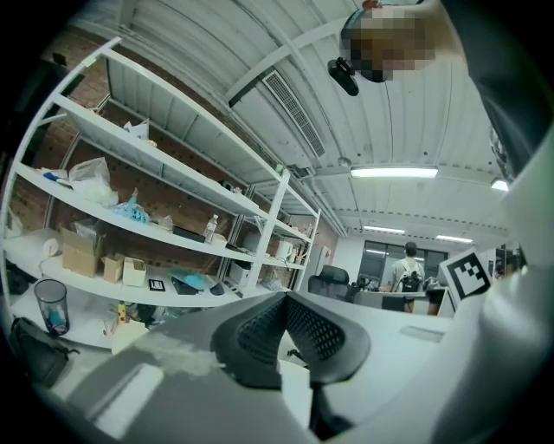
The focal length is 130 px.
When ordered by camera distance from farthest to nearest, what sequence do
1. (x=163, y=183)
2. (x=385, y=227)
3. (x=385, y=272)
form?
(x=385, y=272) > (x=385, y=227) > (x=163, y=183)

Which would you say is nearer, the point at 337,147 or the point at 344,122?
the point at 344,122

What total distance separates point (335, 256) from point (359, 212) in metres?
2.252

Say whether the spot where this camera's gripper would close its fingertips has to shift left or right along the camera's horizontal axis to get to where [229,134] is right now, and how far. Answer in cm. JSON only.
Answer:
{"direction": "left", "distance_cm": 37.3}

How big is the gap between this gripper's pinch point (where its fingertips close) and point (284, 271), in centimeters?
252.4

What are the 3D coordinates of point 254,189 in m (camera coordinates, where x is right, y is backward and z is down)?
(-0.337, -1.718, -0.461)

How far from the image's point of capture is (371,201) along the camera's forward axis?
104.53 inches

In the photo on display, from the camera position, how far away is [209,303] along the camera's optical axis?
0.817 m

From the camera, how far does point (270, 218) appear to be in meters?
1.237

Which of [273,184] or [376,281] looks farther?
[376,281]

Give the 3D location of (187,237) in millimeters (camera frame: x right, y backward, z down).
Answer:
(-591, -733, 87)

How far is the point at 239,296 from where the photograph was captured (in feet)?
3.814

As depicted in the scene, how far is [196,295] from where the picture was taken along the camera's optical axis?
817 millimetres

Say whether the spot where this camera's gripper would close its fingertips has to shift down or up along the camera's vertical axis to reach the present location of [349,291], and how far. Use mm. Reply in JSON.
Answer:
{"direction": "down", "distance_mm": 670}

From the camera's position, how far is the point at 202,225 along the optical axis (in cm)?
131.7

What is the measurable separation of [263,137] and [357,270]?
16.070 ft

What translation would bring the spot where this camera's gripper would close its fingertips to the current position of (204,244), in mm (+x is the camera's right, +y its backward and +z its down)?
(-510, -690, 84)

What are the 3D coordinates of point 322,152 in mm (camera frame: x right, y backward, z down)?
(600, -1663, -1007)

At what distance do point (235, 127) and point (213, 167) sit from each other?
0.681 metres

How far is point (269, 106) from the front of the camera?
113.3cm

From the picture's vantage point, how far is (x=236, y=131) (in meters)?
1.481

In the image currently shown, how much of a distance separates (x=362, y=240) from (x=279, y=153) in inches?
173.70

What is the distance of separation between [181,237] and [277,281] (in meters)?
1.257

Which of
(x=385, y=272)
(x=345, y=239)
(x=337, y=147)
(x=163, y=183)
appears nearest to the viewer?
(x=163, y=183)

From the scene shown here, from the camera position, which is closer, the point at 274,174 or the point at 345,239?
the point at 274,174

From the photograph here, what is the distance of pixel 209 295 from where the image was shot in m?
0.908

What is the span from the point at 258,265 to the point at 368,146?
6.842 feet
